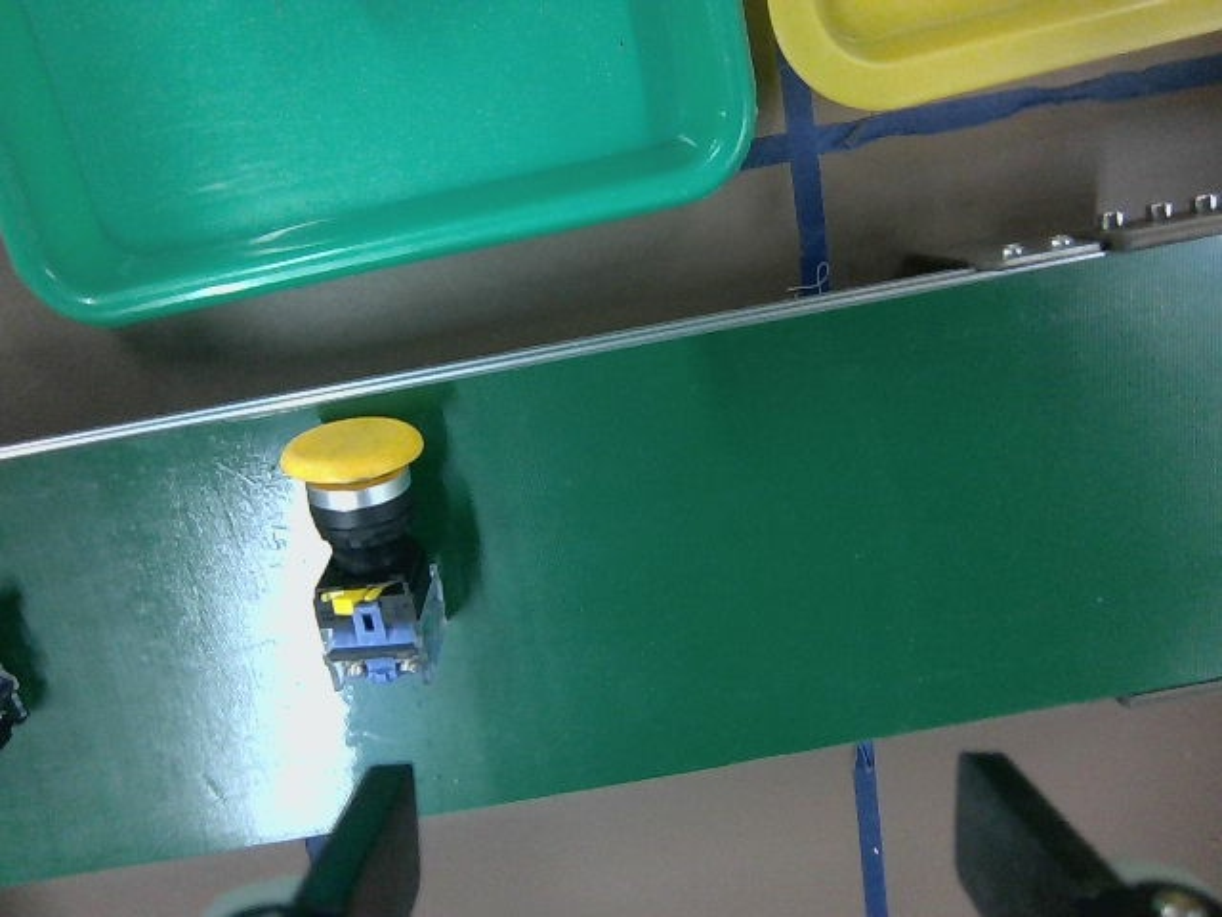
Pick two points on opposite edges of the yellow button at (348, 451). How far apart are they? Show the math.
True size ≈ 3.8 cm
Edges: (283, 451), (421, 451)
Apparent size = 421 - 283 = 138 px
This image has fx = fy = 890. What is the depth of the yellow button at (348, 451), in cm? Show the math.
Distance = focal length × true size / apparent size = 890 × 3.8 / 138 = 24.5 cm
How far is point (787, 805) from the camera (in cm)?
39.0
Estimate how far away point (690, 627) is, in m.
0.29
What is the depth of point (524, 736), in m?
0.30
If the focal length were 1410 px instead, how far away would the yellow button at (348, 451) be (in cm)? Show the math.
Distance = focal length × true size / apparent size = 1410 × 3.8 / 138 = 38.8 cm
